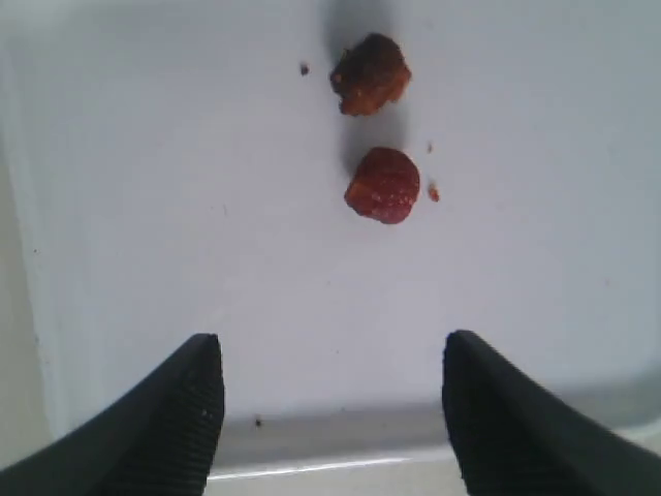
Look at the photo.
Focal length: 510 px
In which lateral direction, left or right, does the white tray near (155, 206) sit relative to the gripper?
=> Left
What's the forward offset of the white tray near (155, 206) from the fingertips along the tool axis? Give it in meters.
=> Approx. 0.082m
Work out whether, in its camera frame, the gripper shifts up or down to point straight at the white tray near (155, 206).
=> Up
